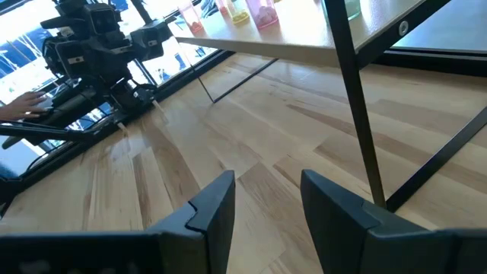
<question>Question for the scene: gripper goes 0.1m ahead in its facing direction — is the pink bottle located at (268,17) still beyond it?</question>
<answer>Yes.</answer>
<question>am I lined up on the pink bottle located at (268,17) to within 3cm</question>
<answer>No.</answer>
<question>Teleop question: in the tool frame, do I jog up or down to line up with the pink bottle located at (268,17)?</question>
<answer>Up.</answer>
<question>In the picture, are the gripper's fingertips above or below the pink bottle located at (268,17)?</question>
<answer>Below.</answer>
